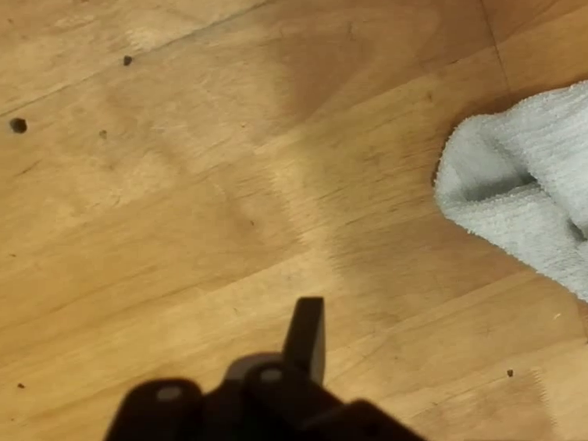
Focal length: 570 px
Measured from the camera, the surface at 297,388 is 0.110 metres away.
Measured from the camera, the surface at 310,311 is 0.143 metres away.
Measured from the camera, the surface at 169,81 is 0.364 metres away.
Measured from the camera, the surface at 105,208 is 0.386 metres away.
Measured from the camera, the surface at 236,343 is 0.409 metres away.
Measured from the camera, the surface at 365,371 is 0.413 metres away.
